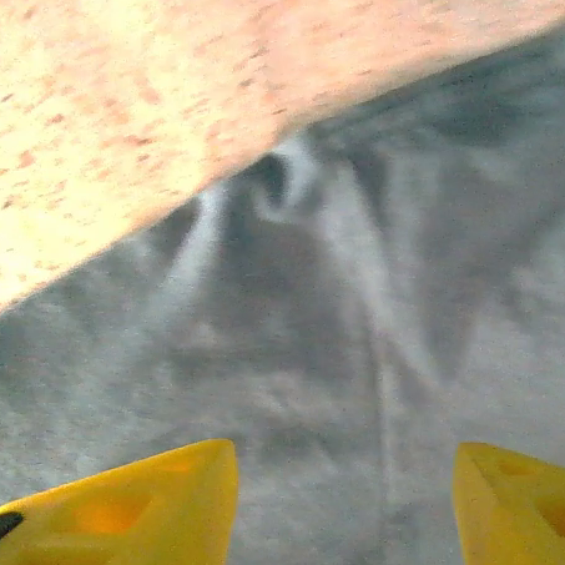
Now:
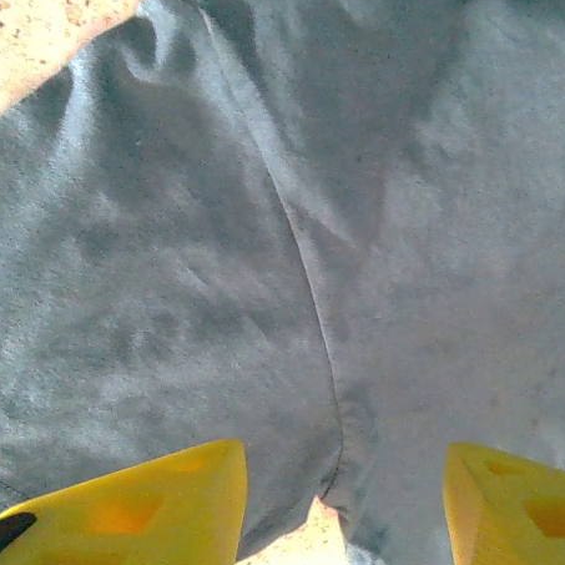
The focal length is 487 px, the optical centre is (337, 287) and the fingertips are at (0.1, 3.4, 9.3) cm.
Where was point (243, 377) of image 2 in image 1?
[299, 496]
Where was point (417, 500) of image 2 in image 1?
out of view
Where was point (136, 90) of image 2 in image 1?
[259, 227]
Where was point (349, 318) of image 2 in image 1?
[414, 447]
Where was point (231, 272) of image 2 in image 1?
[310, 398]
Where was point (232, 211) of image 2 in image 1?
[324, 341]
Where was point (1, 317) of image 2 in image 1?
[82, 432]
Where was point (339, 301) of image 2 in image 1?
[408, 431]
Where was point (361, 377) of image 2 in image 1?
[412, 502]
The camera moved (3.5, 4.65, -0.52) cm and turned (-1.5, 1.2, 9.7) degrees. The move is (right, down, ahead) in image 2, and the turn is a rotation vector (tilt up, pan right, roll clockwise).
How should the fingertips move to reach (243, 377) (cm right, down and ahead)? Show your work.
In image 1: (299, 496)
Lens distortion: small
Corrected for the turn = (299, 496) rotated by (1.5, -1.2, -9.7) degrees = (324, 486)
Shift in y = 486 − 377 = 109 px
Pixels from centre = 486 − 287 = 199 px
Depth = (focal length × move down − pixels from centre × move ahead) / shift = (487 × 4.65 − 199 × (-0.52)) / 109 = (2264.55 − (-103.48)) / 109 = 2368.03 / 109 = 21.7 cm
Right of the camera = (x − centre x) × depth / focal length = (243 − 337) × 21.7 / 487 = -4.2 cm
Down from the camera = (y − centre y) × depth / focal length = (377 − 287) × 21.7 / 487 = 4.0 cm
From the fingertips = (right, down, depth) − fingertips = (-4.2, 4.0, 21.7) − (0.1, 3.4, 9.3) = (-4.3, 0.6, 12.4) cm
Would the fingertips close on that exact spot? no
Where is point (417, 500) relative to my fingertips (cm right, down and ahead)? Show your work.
In image 1: out of view, so can't triangulate
Estimated depth ≈ 29.3 cm
Right of the camera = (x − centre x) × depth / focal length = (417 − 337) × 29.3 / 487 = 4.8 cm
Down from the camera = (y − centre y) × depth / focal length = (500 − 287) × 29.3 / 487 = 12.8 cm
From the fingertips = (right, down, depth) − fingertips = (4.8, 12.8, 29.3) − (0.1, 3.4, 9.3) = (4.7, 9.4, 20.0) cm
Would the fingertips close on that exact spot? no
